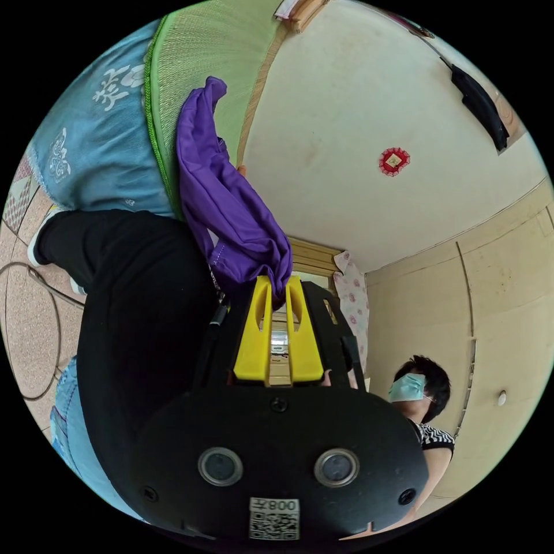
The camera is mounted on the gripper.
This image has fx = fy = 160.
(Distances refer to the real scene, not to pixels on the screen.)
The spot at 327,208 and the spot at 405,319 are 192 centimeters apart.
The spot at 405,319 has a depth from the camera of 186 centimeters.
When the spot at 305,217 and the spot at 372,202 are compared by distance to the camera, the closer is the spot at 372,202.
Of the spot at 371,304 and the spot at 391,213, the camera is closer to the spot at 391,213.
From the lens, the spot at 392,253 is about 194 centimeters away.
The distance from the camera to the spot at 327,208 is 136 centimeters.
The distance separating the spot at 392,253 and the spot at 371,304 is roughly 100 centimeters.
